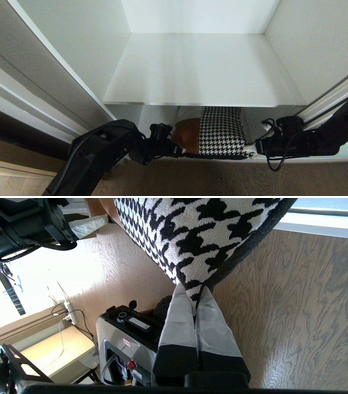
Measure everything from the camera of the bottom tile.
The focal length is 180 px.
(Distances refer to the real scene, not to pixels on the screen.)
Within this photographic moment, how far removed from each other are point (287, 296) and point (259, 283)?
66 millimetres

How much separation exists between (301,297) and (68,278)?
126.4cm

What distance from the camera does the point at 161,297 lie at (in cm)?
66.8

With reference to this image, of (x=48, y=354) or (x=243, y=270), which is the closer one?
(x=243, y=270)

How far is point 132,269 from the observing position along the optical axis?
0.70m

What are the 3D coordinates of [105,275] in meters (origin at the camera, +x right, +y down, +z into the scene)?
(-0.333, -0.102, 0.848)

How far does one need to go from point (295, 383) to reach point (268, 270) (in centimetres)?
33.6

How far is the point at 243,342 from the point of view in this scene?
1.739 ft

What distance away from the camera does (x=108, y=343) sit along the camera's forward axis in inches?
22.37

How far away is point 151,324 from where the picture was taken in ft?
1.56

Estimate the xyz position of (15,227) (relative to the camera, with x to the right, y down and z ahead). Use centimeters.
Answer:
(-25.9, -11.2, 28.3)

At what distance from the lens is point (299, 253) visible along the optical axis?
0.36 metres

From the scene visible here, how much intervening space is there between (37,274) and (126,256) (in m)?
1.32

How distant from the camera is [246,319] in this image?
49.3 cm

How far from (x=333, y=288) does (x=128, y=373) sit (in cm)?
66.8

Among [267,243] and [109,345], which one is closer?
[267,243]

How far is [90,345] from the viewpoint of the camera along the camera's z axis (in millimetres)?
1522

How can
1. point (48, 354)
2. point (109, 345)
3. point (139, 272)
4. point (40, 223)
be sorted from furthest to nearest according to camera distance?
point (48, 354) → point (139, 272) → point (109, 345) → point (40, 223)

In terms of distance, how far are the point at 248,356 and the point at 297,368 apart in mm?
129

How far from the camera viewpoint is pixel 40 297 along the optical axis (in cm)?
165.4

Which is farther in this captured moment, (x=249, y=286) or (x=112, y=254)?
(x=112, y=254)

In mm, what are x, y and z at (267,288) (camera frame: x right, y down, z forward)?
(224, -20, 425)

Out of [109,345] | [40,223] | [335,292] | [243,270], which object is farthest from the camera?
[109,345]
